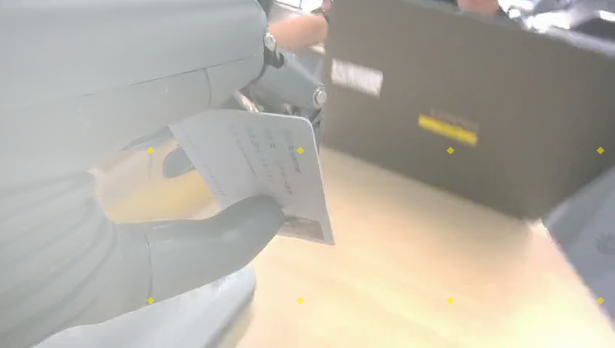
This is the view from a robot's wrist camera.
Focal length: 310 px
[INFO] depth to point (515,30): 271 mm
